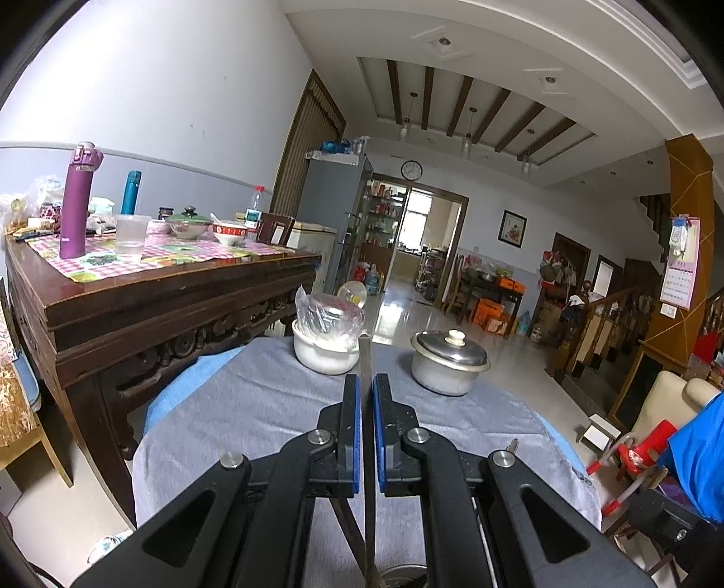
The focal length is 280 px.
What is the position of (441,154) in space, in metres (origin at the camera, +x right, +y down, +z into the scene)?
(1.428, -2.781, 4.250)

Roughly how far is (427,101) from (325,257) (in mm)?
2358

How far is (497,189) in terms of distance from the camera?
4.235 meters

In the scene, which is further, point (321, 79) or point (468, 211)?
point (468, 211)

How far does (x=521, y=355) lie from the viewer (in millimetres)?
3312

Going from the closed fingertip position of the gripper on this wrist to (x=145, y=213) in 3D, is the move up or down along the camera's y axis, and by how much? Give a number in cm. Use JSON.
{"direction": "up", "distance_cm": 55.8}

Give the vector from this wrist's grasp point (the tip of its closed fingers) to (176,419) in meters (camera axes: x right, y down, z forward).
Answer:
(-0.286, 0.134, 0.205)

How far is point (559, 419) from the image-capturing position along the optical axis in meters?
1.764

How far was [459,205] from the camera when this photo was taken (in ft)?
14.750

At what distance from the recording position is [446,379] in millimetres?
630

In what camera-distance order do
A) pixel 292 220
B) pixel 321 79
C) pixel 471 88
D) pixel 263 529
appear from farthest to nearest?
1. pixel 321 79
2. pixel 471 88
3. pixel 292 220
4. pixel 263 529

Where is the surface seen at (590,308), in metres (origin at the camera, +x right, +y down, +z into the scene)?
(2.655, -0.025, 2.412)

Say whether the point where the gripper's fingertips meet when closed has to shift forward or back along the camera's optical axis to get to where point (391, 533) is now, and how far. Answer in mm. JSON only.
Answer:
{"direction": "forward", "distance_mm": 132}

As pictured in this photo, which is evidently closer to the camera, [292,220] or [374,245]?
[292,220]

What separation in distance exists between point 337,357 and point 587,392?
2.985 metres

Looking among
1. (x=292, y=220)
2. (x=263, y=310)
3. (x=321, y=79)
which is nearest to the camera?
(x=263, y=310)

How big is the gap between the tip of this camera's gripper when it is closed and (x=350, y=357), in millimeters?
487

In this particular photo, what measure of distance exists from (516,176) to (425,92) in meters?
2.631

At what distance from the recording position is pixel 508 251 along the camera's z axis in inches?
175.62

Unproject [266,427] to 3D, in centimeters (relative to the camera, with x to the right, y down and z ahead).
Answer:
(-15.3, 18.9, 40.2)

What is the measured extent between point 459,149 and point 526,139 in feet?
4.235

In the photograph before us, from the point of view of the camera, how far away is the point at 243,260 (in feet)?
1.980

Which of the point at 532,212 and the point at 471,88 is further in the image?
the point at 532,212

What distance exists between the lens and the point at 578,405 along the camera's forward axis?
6.756 ft

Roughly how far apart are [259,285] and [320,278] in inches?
79.05

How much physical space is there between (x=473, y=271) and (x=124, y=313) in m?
4.518

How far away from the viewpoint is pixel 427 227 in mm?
4899
